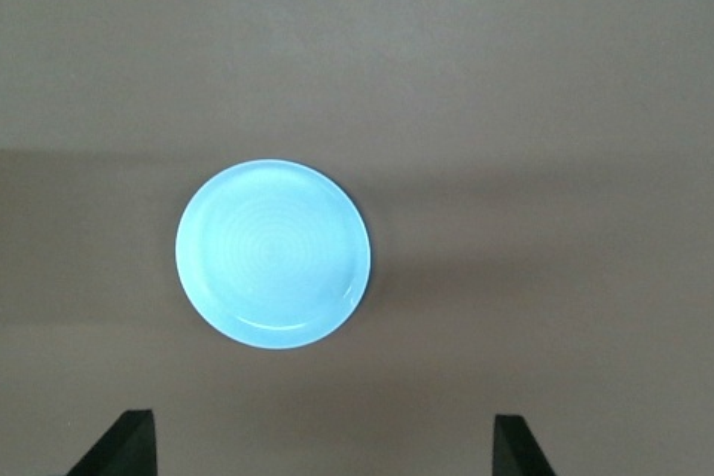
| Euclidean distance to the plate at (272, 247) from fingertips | 39.9 centimetres. |
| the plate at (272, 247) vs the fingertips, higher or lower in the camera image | Higher. |
